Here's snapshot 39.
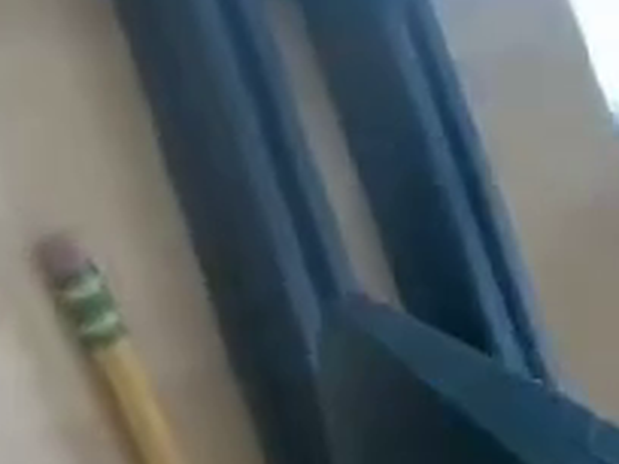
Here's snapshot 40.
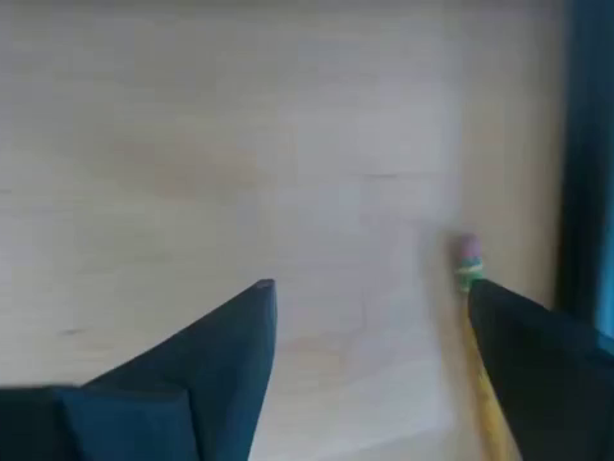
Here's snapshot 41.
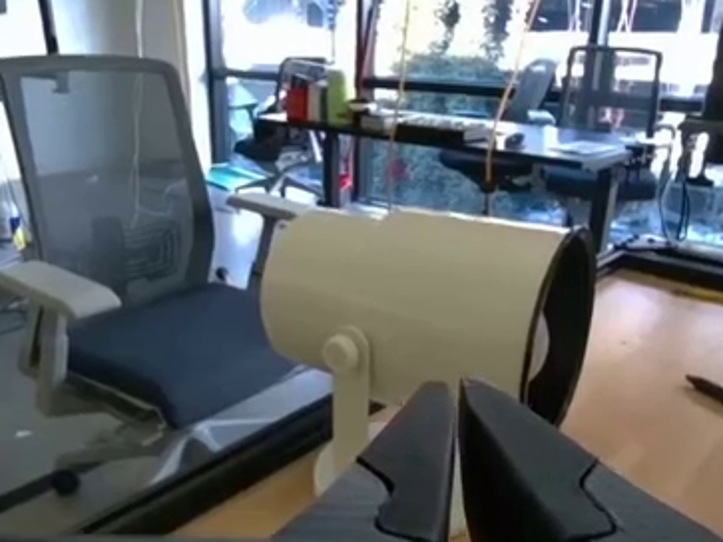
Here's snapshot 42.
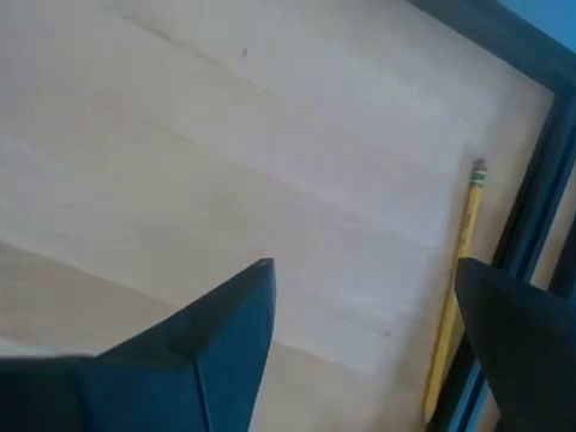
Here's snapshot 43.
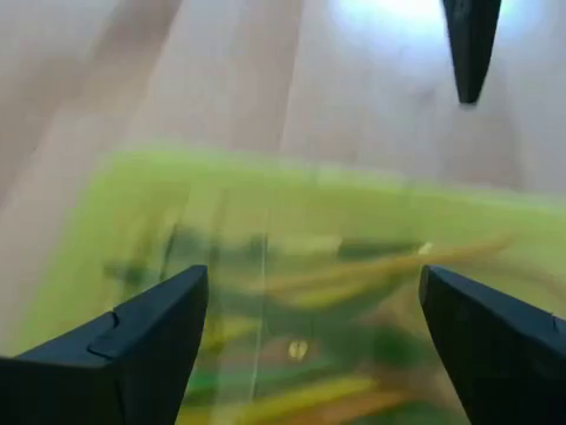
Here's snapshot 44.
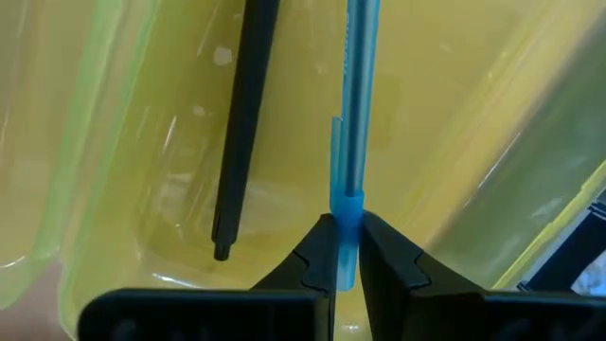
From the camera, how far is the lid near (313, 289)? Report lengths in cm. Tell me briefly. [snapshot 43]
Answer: Estimated at 18.5 cm.
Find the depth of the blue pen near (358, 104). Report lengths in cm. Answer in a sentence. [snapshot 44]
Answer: Its depth is about 8.9 cm.
